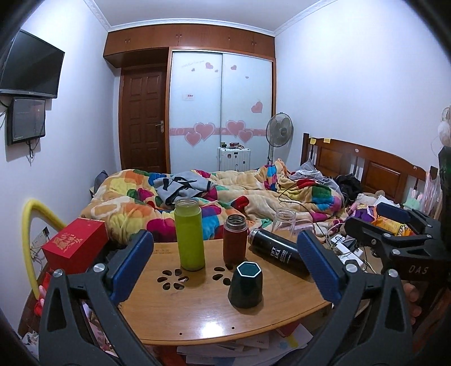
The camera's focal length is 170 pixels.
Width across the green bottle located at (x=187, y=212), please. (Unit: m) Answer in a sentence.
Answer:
For the green bottle located at (x=187, y=212), the width is 0.059 m.
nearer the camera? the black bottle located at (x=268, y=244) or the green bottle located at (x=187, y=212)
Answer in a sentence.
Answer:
The black bottle located at (x=268, y=244) and the green bottle located at (x=187, y=212) differ in depth, and the closer of them is the green bottle.
